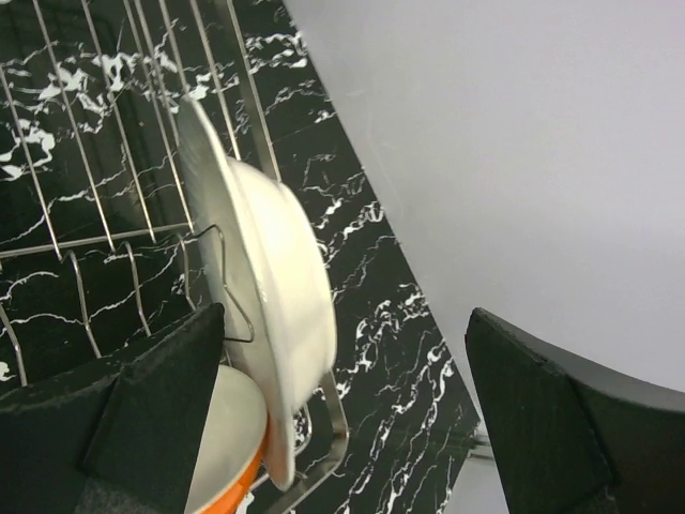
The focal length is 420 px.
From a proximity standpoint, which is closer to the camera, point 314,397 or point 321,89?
point 314,397

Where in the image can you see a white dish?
[273, 310]

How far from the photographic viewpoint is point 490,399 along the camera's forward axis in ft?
0.408

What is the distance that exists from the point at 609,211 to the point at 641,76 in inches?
4.87

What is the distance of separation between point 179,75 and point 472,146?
29.8 centimetres

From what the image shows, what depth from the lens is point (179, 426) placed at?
10.8cm

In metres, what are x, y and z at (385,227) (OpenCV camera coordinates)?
(0.052, -0.045, 0.555)

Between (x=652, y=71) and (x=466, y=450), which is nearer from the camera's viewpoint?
(x=652, y=71)

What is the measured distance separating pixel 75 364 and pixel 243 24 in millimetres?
357

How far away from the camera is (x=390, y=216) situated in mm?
557

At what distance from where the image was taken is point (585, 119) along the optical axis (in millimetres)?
381

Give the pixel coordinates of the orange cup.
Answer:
(218, 454)

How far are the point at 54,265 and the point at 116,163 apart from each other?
8.9 centimetres

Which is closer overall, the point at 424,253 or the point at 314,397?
the point at 314,397

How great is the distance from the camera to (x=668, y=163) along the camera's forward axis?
363mm

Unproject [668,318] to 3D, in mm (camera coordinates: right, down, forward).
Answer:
(333, 59, 428)

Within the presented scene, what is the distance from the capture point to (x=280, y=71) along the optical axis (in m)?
0.459

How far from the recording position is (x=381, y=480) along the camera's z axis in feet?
1.546

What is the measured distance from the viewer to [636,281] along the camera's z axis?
42.7 cm
